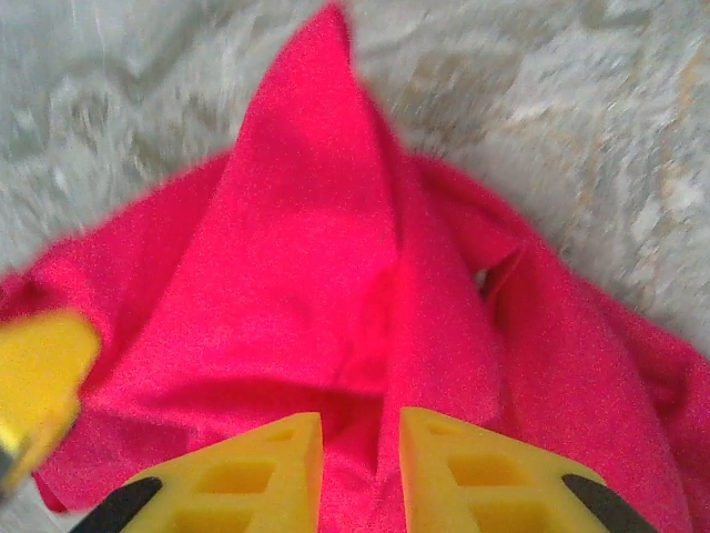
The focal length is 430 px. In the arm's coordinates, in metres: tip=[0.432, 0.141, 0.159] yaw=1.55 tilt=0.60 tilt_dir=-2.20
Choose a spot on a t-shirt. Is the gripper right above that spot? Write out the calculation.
T-shirt: at (322, 255)
Spot straight below the gripper: (455, 345)
Offset right in the image ≈ -0.041 m
Offset up in the image ≈ 0.033 m
Image right, in the arm's axes = (cos(yaw), sin(yaw)) = (cos(1.55), sin(1.55)) = (0.021, 1.000)
Image up, in the arm's axes = (-sin(yaw), cos(yaw)) = (-1.000, 0.021)
Move = offset right × image right + offset up × image up = -0.041 × (0.021, 1.000) + 0.033 × (-1.000, 0.021) = (-0.034, -0.040) m
New position = tip + move = (0.432, 0.141) + (-0.034, -0.040) = (0.398, 0.101) m
Distance to move = √((-0.034)² + (-0.040)²) = 0.052 m
Lined up (within 0.02 m)? 0.052 ≥ 0.02, so no
